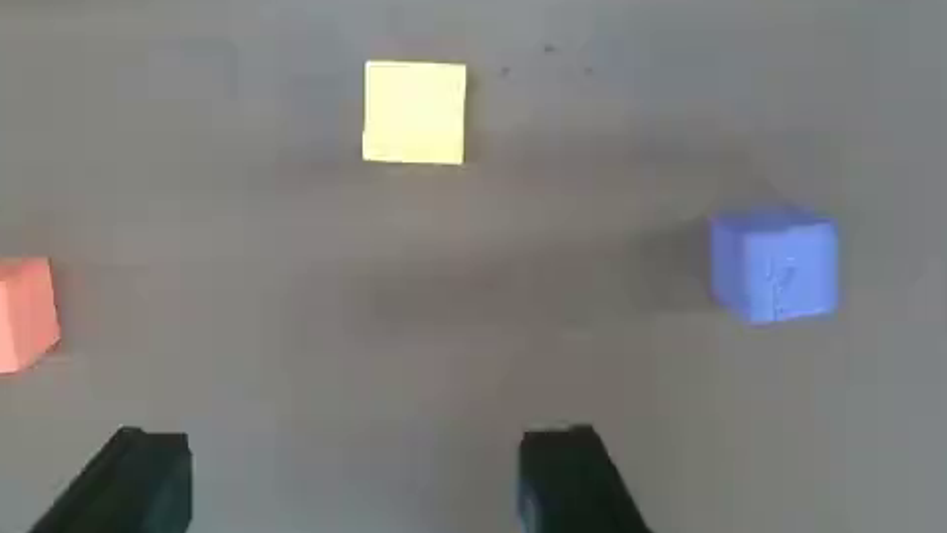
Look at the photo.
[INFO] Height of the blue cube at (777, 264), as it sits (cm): 7
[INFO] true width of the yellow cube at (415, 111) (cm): 6
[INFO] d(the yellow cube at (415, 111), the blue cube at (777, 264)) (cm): 24
